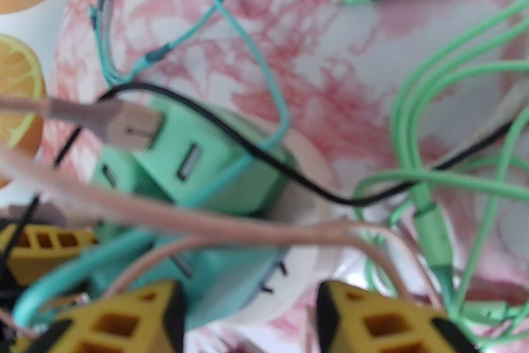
### Forward distance along the gripper's axis, fingertips to the plug at (123, 125)?
0.029m

### For alignment with the plug at (123, 125), what lateral step should the arm take?
0.040m left

### On the wrist camera, does the arm need to shift up or down to be pointed dead at the plug at (123, 125)?
Up

